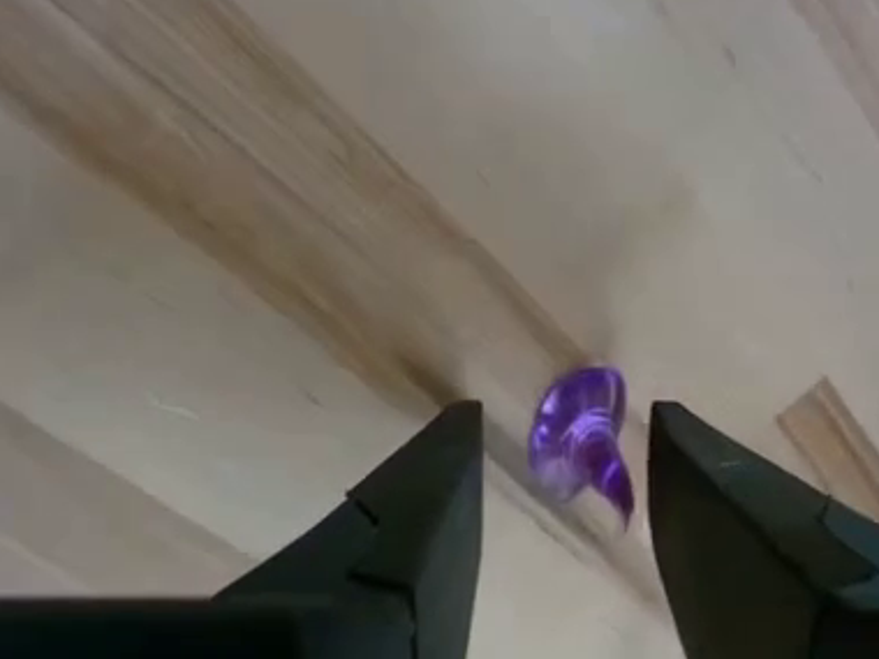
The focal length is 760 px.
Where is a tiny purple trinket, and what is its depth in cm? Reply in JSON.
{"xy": [584, 442], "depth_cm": 12.0}
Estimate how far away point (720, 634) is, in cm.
8.0
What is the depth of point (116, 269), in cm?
9.4
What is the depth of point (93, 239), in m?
0.092
